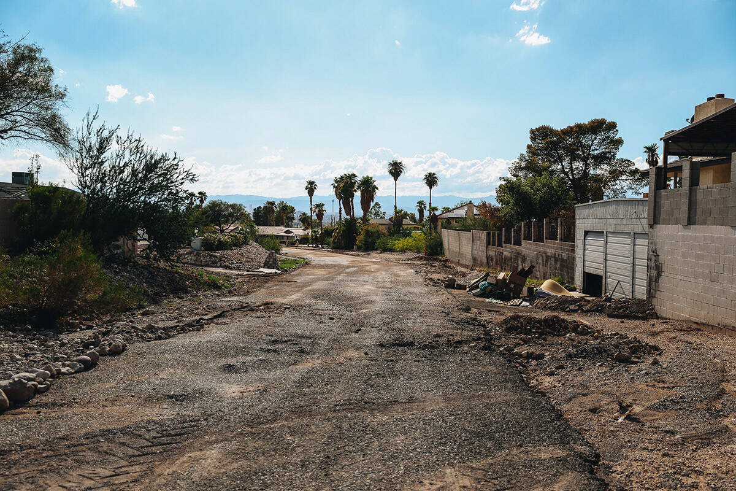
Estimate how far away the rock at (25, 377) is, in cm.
666.8
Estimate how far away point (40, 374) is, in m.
7.04
